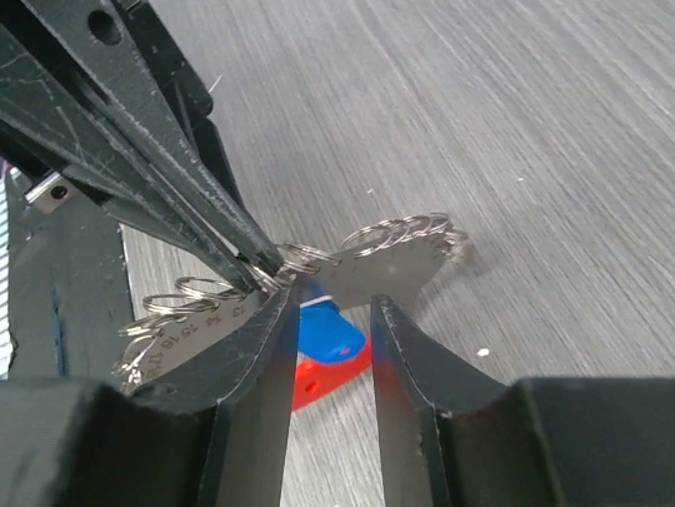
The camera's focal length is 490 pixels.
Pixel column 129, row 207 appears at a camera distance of eighteen centimetres.
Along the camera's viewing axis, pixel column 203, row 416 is five centimetres out.
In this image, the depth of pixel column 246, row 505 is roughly seven centimetres.
